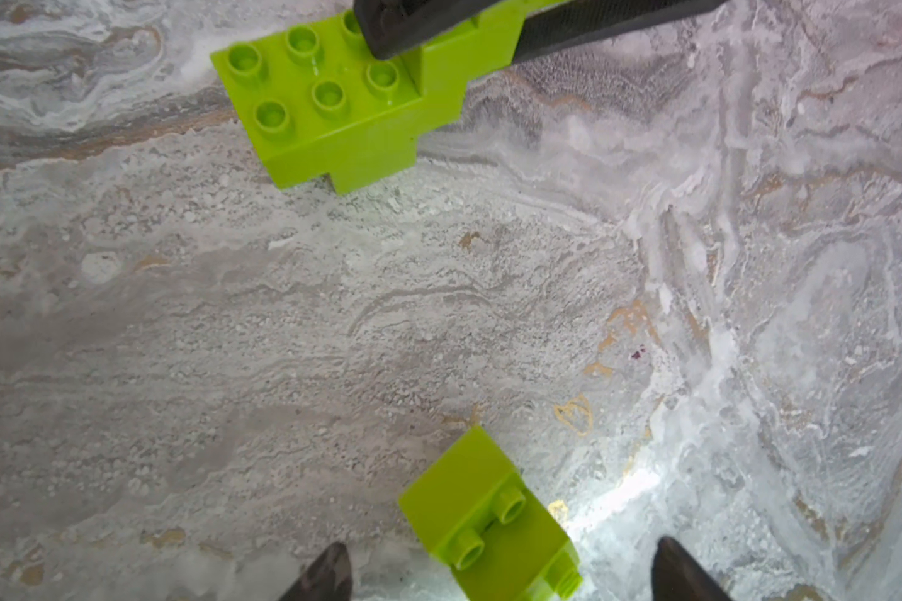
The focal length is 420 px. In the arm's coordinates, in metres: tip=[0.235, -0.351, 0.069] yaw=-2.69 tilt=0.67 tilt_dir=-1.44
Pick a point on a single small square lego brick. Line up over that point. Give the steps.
Single small square lego brick: at (491, 539)
Where the gripper would land: (482, 524)
Offset right in the image ≈ 0.003 m
Offset up in the image ≈ -0.005 m
Image right, in the arm's axes = (cos(yaw), sin(yaw)) = (cos(-2.69), sin(-2.69)) = (-0.900, -0.436)
Image up, in the arm's axes = (-sin(yaw), cos(yaw)) = (0.436, -0.900)
Move = offset right × image right + offset up × image up = 0.003 × (-0.900, -0.436) + (-0.005) × (0.436, -0.900) = (-0.005, 0.003) m
Goal = tip + move = (0.235, -0.351) + (-0.005, 0.003) = (0.230, -0.348) m
Length of the move = √((-0.005)² + 0.003²) = 0.006 m
Lined up to begin with (within 0.02 m)? 0.006 < 0.02, so yes
